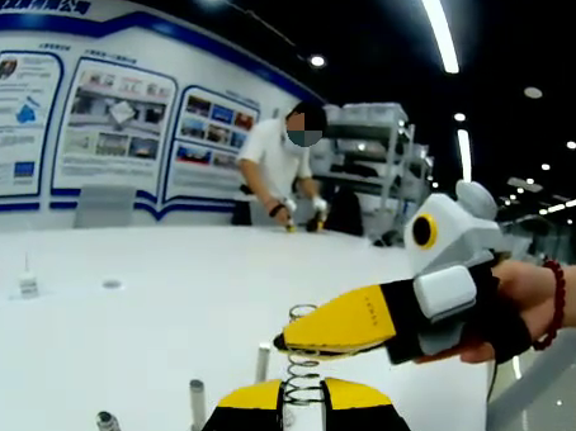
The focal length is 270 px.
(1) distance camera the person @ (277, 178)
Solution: 162.4 cm
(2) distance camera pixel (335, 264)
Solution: 88.8 cm
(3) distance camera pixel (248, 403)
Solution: 7.3 cm
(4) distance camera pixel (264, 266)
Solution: 72.6 cm
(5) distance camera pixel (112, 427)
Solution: 10.0 cm
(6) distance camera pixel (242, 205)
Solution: 162.9 cm
